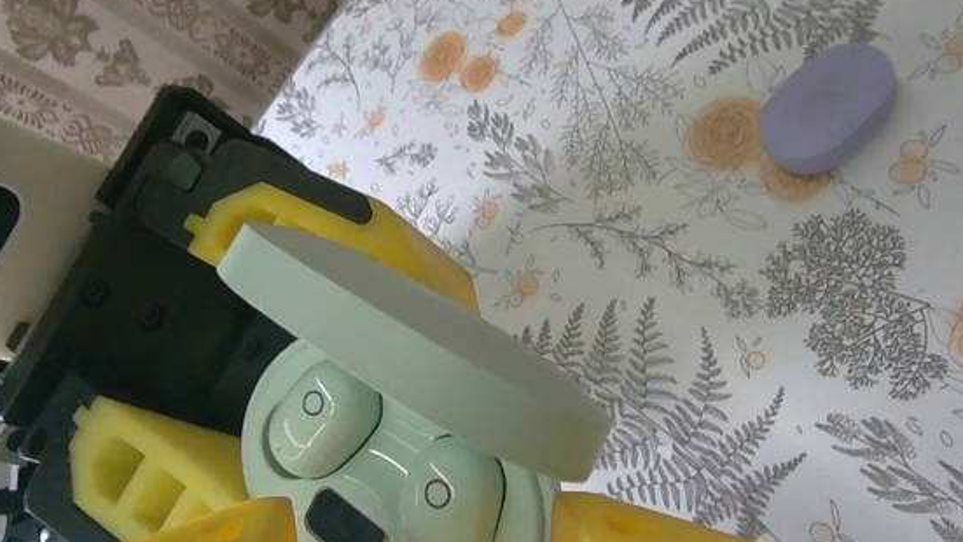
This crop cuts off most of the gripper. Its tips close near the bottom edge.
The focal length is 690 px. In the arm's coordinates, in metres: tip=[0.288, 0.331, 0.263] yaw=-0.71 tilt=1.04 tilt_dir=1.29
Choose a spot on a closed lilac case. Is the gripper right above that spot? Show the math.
Closed lilac case: at (831, 109)
Where the gripper would land: (441, 529)
Offset right in the picture ≈ 0.069 m
Offset up in the picture ≈ 0.178 m
Picture right, in the arm's axes = (cos(yaw), sin(yaw)) = (cos(-0.71), sin(-0.71)) = (0.758, -0.652)
Picture up, in the arm's axes = (-sin(yaw), cos(yaw)) = (0.652, 0.758)
Move = offset right · picture right + offset up · picture up = 0.069 · (0.758, -0.652) + 0.178 · (0.652, 0.758) = (0.168, 0.090) m
Goal = tip + move = (0.288, 0.331) + (0.168, 0.090) = (0.456, 0.421) m
Distance to move = √(0.168² + 0.090²) = 0.191 m
Lined up (within 0.02 m)? 0.191 ≥ 0.02, so no
